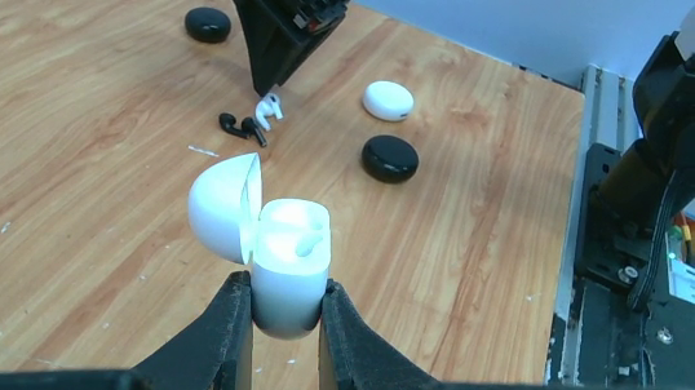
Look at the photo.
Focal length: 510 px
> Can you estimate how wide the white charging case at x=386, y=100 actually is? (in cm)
4.8
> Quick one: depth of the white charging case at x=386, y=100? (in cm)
48.3
